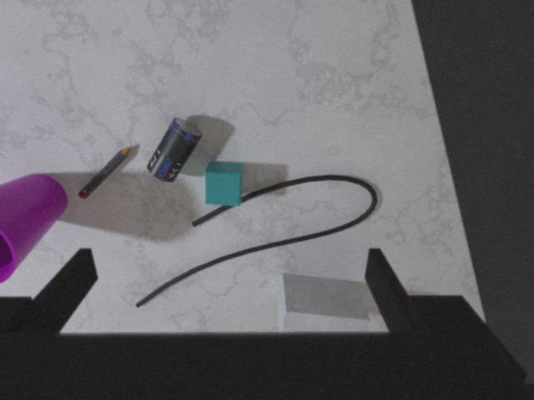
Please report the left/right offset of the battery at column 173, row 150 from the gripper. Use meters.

Left 0.078m.

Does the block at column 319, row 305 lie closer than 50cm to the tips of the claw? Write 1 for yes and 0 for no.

1

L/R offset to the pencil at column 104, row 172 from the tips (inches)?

Left 6.5in.

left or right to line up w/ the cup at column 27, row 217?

Left.

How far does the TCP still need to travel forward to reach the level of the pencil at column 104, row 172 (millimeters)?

255mm.

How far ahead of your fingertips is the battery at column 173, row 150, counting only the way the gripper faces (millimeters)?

232mm.

